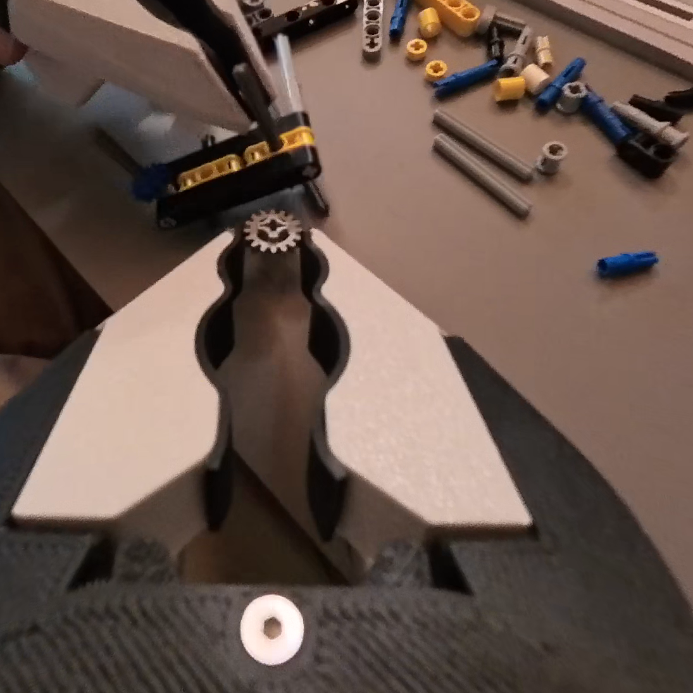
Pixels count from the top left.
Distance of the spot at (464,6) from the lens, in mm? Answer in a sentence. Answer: I'd say 185 mm.
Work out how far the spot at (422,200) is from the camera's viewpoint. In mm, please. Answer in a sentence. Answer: I'd say 169 mm.
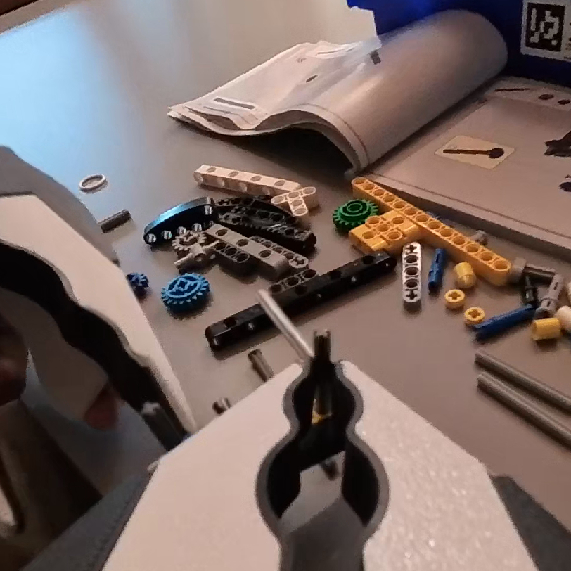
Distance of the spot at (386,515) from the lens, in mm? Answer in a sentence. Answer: I'd say 79 mm.
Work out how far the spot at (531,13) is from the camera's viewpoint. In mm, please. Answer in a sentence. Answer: I'd say 341 mm.
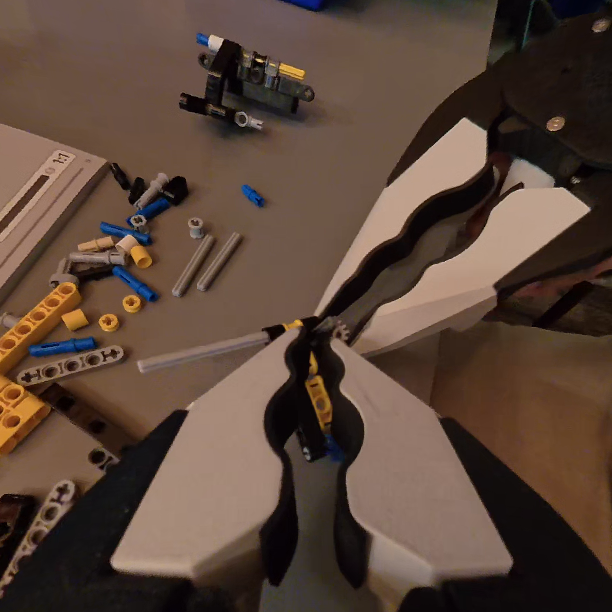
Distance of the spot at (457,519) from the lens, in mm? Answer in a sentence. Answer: I'd say 65 mm.
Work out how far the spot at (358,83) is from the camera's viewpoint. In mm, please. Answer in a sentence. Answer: I'd say 332 mm.
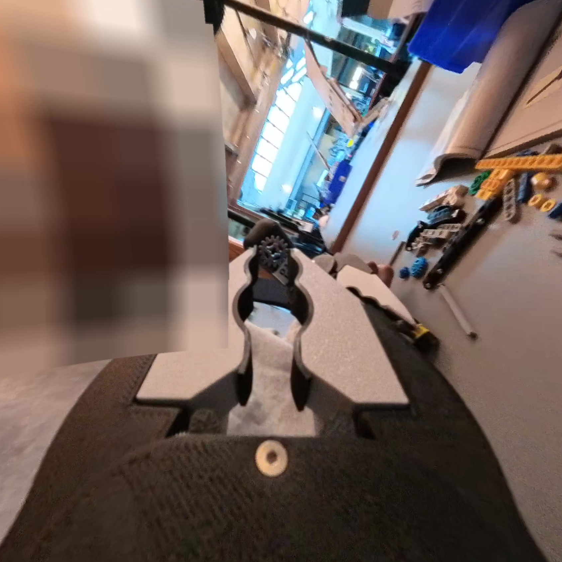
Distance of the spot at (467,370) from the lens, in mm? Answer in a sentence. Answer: I'd say 165 mm.
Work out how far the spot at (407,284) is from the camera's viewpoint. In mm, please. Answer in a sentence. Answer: I'd say 295 mm.
